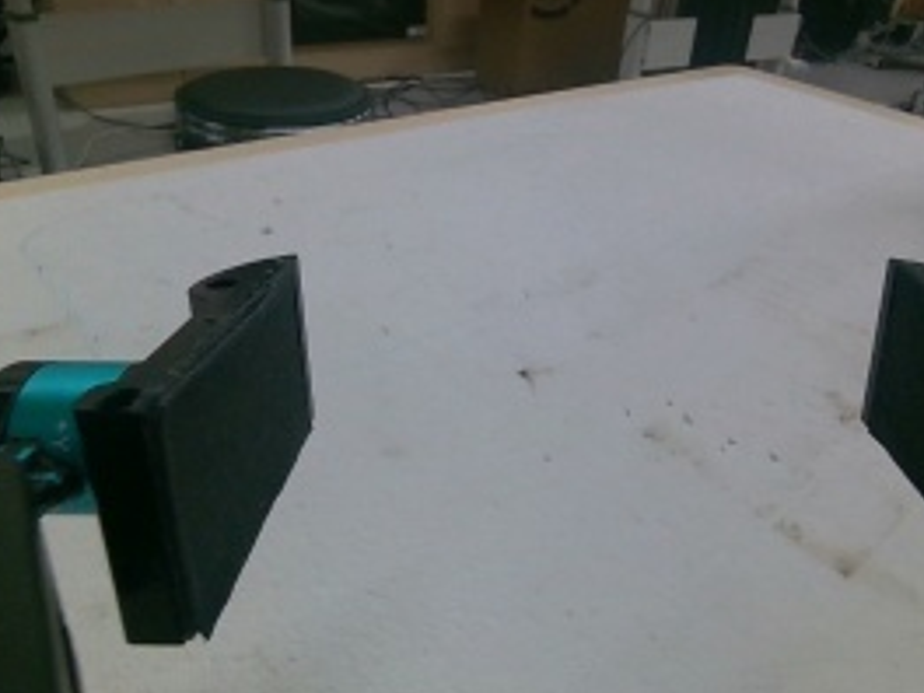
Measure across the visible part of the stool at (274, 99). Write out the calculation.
Physical size ≈ 29.6 cm
Edges: (179, 115), (362, 86)
Apparent size = √((362 − 179)² + (115 − 86)²) = 185 px
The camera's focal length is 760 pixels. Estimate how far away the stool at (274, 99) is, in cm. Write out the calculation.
Distance from the camera = focal length × physical size / apparent size = 760 × 29.6 / 185 = 121.6 cm
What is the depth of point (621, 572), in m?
0.202
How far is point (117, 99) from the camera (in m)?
2.189
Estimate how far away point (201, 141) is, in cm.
117.7
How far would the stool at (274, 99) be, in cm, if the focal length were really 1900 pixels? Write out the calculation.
Distance from the camera = focal length × physical size / apparent size = 1900 × 29.6 / 185 = 304.0 cm
